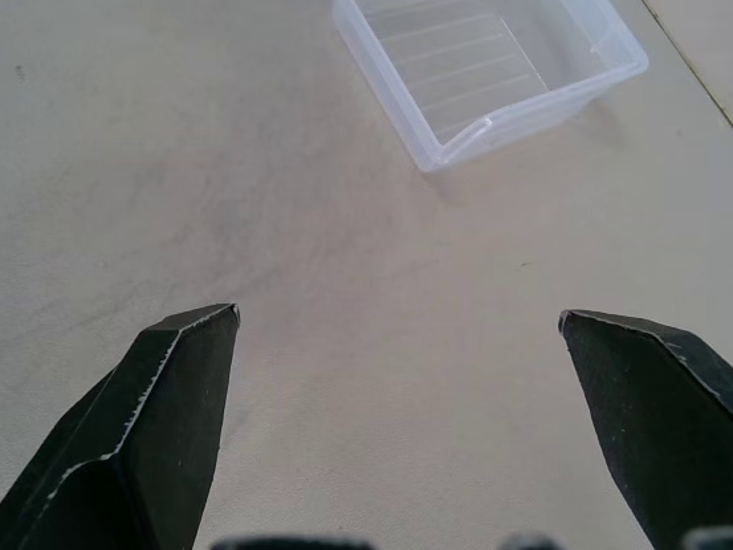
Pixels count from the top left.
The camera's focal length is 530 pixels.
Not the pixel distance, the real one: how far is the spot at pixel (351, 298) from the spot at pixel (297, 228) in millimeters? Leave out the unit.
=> 37
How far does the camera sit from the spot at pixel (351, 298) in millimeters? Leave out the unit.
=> 216
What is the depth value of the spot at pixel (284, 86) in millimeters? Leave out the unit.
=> 240
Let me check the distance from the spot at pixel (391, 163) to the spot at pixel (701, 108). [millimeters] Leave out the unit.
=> 224
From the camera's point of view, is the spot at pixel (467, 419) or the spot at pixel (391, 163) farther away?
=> spot at pixel (391, 163)
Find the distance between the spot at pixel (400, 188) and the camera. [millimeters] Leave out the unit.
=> 241
